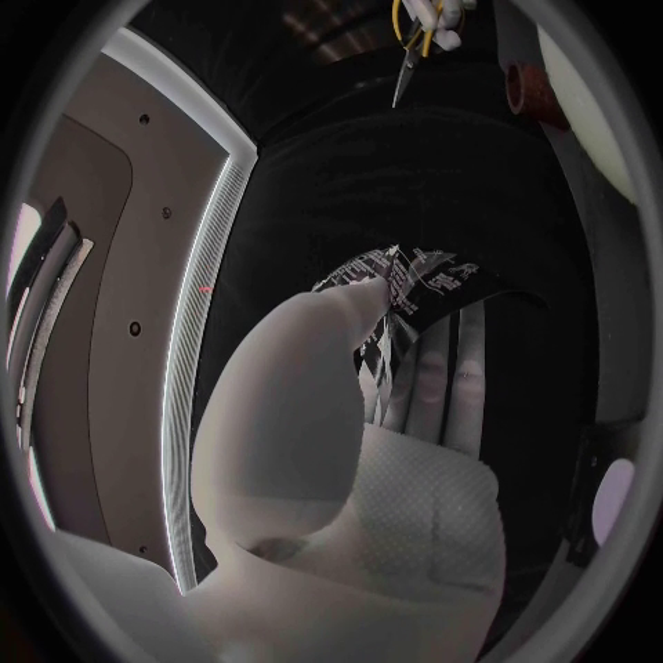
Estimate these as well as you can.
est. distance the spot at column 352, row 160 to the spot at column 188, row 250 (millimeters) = 1046
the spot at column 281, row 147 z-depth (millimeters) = 1012
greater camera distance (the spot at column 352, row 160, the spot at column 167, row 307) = spot at column 167, row 307
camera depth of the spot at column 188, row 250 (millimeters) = 938
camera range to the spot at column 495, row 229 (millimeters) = 423
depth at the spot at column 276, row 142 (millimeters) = 1052
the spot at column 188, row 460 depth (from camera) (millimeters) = 922
